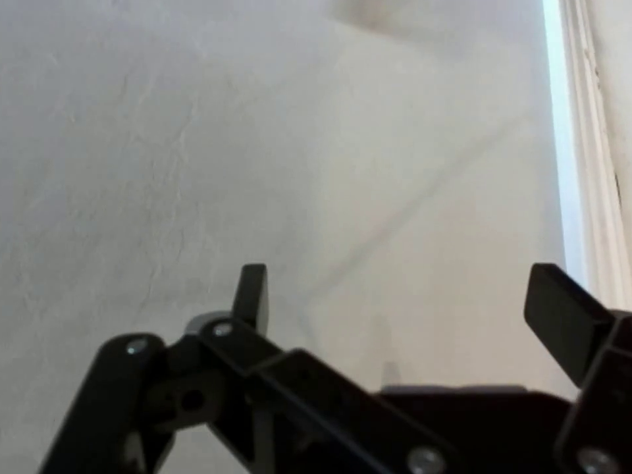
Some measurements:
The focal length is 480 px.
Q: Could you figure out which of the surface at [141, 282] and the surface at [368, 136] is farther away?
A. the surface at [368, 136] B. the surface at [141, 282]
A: A.
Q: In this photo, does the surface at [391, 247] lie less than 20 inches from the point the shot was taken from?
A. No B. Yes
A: B.
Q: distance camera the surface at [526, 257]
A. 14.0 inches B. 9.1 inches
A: A.
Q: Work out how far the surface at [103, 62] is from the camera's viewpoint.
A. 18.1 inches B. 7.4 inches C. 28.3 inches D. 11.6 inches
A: D.
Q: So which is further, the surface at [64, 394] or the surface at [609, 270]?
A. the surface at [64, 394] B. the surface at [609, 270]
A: B.
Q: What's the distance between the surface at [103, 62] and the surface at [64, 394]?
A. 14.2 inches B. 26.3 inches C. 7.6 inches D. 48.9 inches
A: C.
